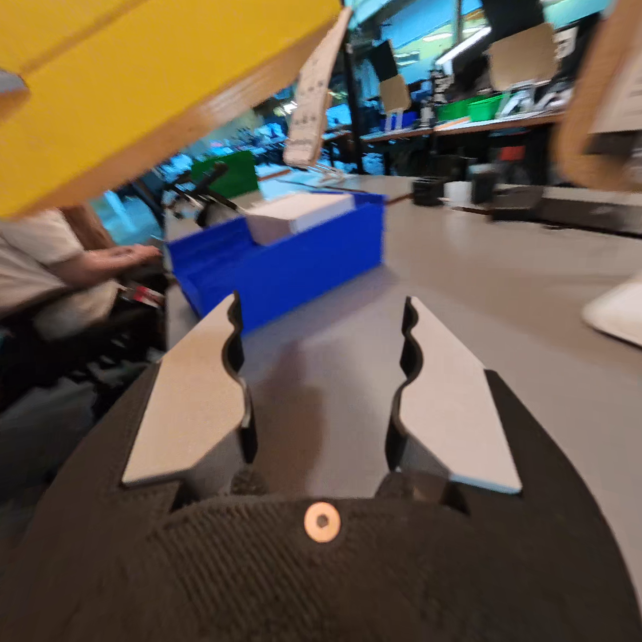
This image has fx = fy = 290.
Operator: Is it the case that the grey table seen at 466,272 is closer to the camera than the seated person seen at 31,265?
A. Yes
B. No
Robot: A.
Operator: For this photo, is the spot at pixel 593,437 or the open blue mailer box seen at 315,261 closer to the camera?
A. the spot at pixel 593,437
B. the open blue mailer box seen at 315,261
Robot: A.
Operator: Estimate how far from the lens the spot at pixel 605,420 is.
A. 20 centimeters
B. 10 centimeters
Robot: A.
